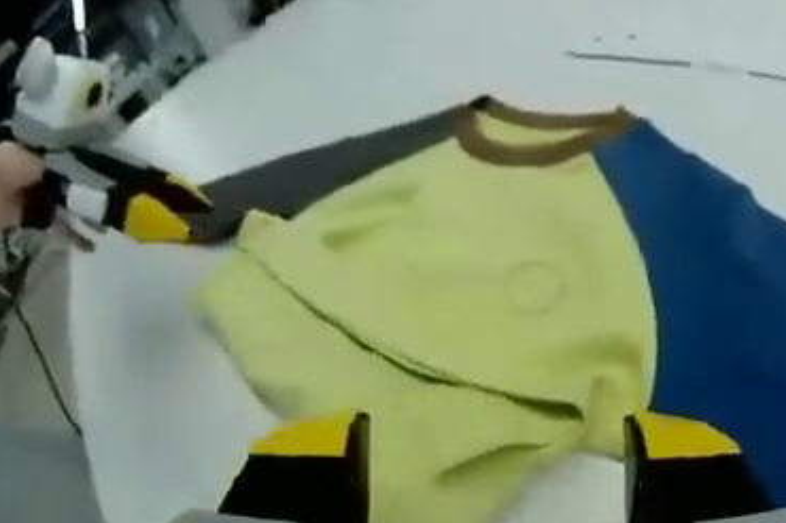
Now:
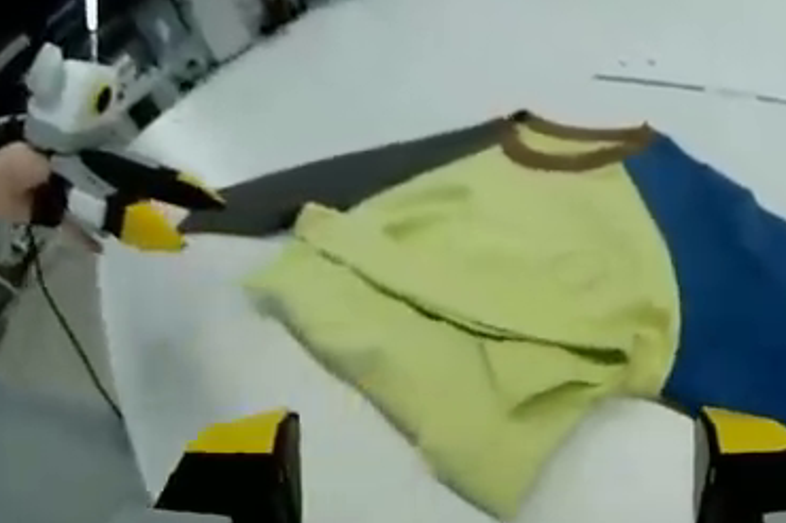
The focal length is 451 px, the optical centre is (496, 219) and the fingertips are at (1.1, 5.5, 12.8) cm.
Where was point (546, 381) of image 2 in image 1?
[486, 441]
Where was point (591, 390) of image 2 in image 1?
[539, 451]
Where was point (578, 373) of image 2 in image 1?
[524, 431]
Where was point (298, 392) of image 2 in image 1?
[237, 425]
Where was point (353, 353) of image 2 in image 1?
[279, 391]
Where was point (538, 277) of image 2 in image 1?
[486, 296]
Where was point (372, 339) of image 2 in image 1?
[296, 375]
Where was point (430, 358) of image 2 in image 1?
[359, 399]
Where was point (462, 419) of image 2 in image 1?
[391, 476]
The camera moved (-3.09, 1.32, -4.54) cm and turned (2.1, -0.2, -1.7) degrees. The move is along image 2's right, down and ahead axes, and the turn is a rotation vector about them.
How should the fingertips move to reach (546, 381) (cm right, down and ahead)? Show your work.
In image 1: (486, 441)
Lens distortion: too large to triangulate
Estimated depth ≈ 19.6 cm
Right of the camera ≈ 2.3 cm
Down from the camera ≈ 7.4 cm
Offset = (right, down, depth) - fingertips = (2.3, 7.4, 19.6) - (1.1, 5.5, 12.8) = (1.2, 1.9, 6.8) cm
Would closing now pinch that exact spot? no
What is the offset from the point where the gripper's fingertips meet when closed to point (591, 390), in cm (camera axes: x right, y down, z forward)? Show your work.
In image 1: (539, 451)
Lens distortion: too large to triangulate
Estimated depth ≈ 19.4 cm
Right of the camera ≈ 4.4 cm
Down from the camera ≈ 7.9 cm
Offset = (right, down, depth) - fingertips = (4.4, 7.9, 19.4) - (1.1, 5.5, 12.8) = (3.3, 2.4, 6.6) cm
Would closing now pinch that exact spot? no
